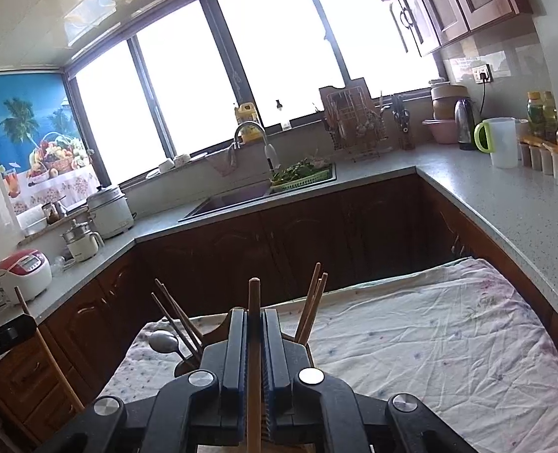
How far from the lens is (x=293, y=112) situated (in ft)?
6.16

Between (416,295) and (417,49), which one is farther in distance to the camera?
(417,49)

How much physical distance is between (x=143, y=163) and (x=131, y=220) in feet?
1.83

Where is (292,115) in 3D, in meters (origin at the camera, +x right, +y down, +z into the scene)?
(0.095, -0.710, 1.879)

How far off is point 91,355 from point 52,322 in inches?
9.62

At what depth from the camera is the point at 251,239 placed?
141.8 centimetres

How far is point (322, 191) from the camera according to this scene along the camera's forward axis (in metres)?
1.28

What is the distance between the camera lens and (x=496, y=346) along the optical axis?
1.108ft

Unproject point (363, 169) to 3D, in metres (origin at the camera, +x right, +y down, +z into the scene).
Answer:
(0.382, -0.256, 1.338)

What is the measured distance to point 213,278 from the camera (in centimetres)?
152.6

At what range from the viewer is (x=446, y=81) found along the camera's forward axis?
1.61 meters

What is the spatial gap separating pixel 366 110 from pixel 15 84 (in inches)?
92.01

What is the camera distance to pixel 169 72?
1921 millimetres

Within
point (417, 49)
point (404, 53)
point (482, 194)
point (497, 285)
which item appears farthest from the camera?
point (404, 53)

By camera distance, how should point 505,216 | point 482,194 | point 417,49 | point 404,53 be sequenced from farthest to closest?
point 404,53
point 417,49
point 482,194
point 505,216

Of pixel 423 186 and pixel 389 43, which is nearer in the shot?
pixel 423 186

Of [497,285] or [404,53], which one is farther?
[404,53]

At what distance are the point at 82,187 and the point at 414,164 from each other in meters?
2.21

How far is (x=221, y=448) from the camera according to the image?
0.33m

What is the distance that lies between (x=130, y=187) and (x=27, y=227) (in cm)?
86.9

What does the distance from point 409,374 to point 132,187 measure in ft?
7.17

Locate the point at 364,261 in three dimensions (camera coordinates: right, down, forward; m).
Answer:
(0.393, 0.159, 1.371)

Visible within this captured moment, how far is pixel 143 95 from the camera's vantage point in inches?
78.14
